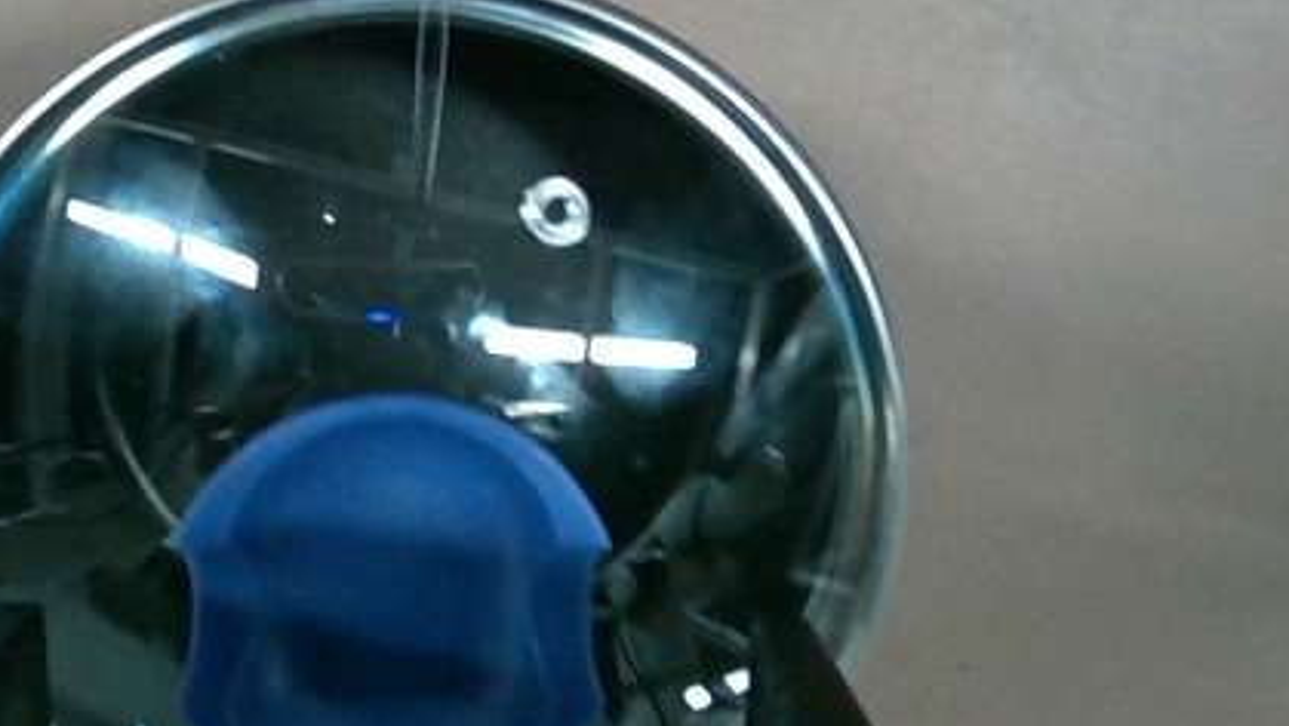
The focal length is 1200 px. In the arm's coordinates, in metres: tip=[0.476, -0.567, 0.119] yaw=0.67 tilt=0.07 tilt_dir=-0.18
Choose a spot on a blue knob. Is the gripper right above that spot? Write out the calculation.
Blue knob: at (386, 619)
Spot straight below the gripper: (399, 682)
Gap right in the image ≈ -0.001 m
Gap up in the image ≈ 0.011 m
Image right, in the arm's axes = (cos(yaw), sin(yaw)) = (cos(0.67), sin(0.67)) = (0.784, 0.621)
Image up, in the arm's axes = (-sin(yaw), cos(yaw)) = (-0.621, 0.784)
Move = gap right × image right + gap up × image up = -0.001 × (0.784, 0.621) + 0.011 × (-0.621, 0.784) = (-0.008, 0.008) m
Goal = tip + move = (0.476, -0.567) + (-0.008, 0.008) = (0.468, -0.559) m
Length of the move = √((-0.008)² + 0.008²) = 0.011 m
Lined up (within 0.02 m)? 0.011 < 0.02, so yes
